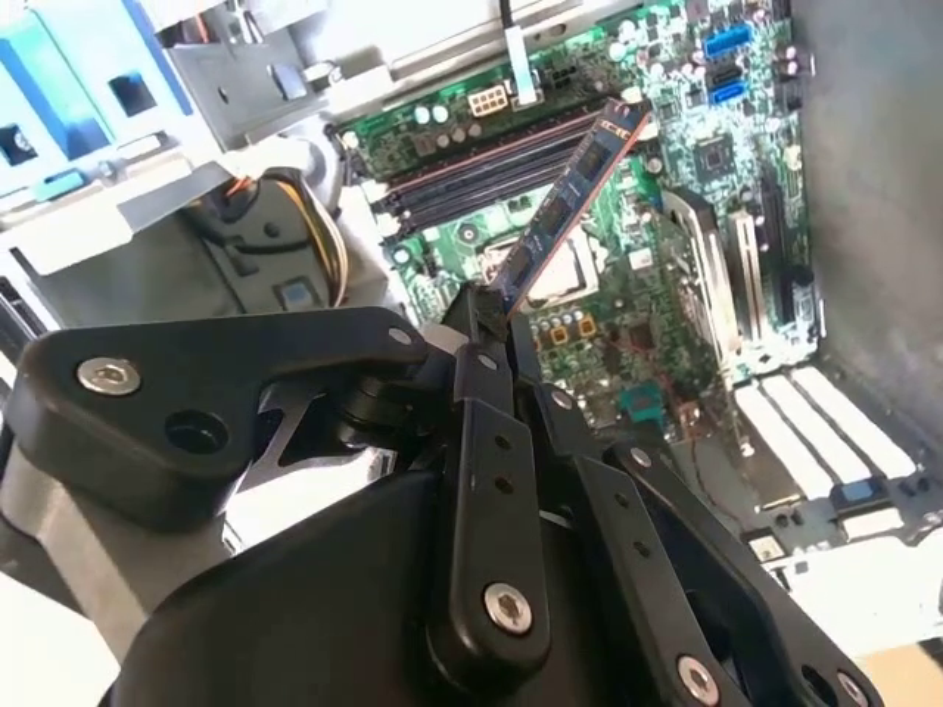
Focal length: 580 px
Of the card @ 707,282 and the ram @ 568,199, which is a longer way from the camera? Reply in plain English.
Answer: The card sits farther back.
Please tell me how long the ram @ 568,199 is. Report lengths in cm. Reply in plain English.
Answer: 5.8 centimeters.
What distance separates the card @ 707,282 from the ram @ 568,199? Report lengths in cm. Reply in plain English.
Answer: Around 17.0 centimeters.
